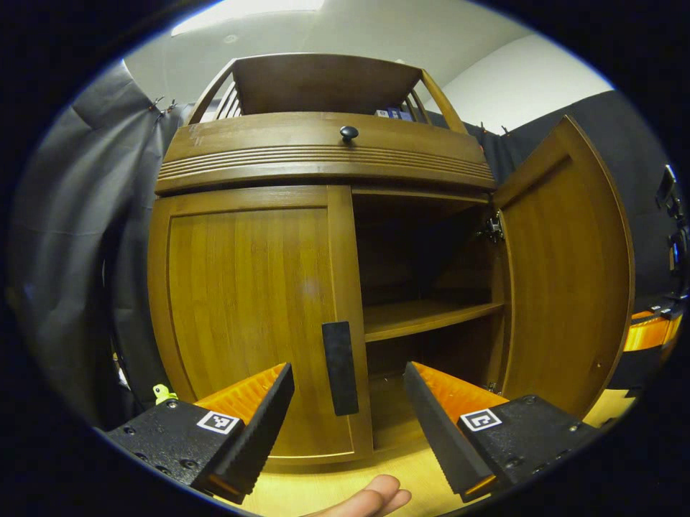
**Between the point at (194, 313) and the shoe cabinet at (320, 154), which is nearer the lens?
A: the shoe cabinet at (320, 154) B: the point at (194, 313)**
B

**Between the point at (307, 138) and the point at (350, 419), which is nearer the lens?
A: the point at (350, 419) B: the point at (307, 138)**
A

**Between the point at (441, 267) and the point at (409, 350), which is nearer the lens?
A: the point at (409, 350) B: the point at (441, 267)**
B

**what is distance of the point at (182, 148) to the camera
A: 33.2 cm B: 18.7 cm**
B

